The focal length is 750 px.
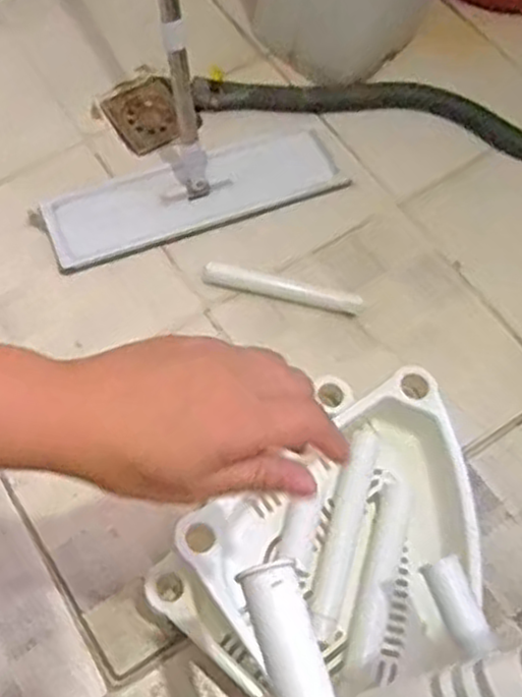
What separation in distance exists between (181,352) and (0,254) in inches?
25.14

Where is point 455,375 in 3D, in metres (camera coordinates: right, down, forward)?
(0.224, 0.030, 0.945)

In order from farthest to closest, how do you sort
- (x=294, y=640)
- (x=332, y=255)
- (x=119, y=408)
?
(x=332, y=255) → (x=294, y=640) → (x=119, y=408)

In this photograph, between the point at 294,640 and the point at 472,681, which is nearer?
the point at 472,681

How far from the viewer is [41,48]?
3.702 feet

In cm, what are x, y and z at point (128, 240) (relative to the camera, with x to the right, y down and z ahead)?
(-17.0, -13.8, 94.3)

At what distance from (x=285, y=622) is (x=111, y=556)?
46.2 cm

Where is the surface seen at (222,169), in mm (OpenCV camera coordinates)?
(-54, -240, 999)

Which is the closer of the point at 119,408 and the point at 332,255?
the point at 119,408

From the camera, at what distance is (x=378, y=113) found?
3.598ft

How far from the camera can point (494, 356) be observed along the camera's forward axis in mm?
966

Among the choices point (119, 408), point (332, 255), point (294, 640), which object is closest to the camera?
point (119, 408)

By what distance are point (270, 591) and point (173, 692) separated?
0.443 meters

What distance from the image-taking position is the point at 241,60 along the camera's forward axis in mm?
1123

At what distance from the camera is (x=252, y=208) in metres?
0.990

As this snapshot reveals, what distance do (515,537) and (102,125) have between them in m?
0.730

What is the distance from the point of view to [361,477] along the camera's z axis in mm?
731

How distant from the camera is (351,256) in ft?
3.271

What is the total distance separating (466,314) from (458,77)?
402mm

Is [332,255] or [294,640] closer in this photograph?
[294,640]

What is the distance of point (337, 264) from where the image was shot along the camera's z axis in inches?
38.96

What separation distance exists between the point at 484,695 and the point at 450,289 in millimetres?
726

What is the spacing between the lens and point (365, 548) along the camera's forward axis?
0.709 metres
